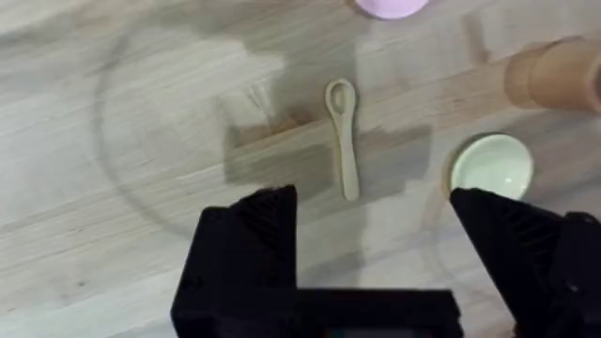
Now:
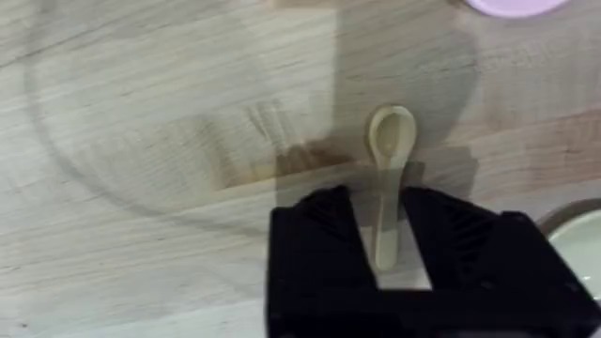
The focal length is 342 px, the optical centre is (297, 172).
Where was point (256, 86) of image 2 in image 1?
[251, 74]
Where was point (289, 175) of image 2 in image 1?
[278, 133]
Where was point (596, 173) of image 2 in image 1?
[477, 114]
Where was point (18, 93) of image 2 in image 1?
[96, 92]
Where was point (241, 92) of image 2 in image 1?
[241, 79]
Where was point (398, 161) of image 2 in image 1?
[347, 117]
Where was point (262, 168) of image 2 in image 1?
[259, 130]
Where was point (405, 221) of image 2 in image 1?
[360, 162]
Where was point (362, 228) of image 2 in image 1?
[332, 170]
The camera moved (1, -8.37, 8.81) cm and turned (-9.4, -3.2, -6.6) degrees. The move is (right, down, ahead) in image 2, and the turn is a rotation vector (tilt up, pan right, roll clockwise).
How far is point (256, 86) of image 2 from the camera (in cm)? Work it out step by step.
Same point in image 1: (251, 74)
Lens distortion: small
Without the rotation = (251, 74) rotated by (9.4, 3.2, 6.6) degrees = (284, 7)
Parallax in y = 7 - 86 = -79 px
Pixels from centre = 7 - 172 = -165 px
Depth = (focal length × move down - pixels from centre × move ahead) / parallax = (342 × (-8.37) - (-165) × 8.81) / (-79) = (-2862.54 - (-1453.65)) / (-79) = -1408.89 / (-79) = 17.8 cm
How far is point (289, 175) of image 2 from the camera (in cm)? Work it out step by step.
Same point in image 1: (278, 133)
Lens distortion: small
Without the rotation = (278, 133) rotated by (9.4, 3.2, 6.6) degrees = (305, 74)
Parallax in y = 74 - 175 = -101 px
Pixels from centre = 74 - 172 = -98 px
Depth = (focal length × move down - pixels from centre × move ahead) / parallax = (342 × (-8.37) - (-98) × 8.81) / (-101) = (-2862.54 - (-863.38)) / (-101) = -1999.16 / (-101) = 19.8 cm
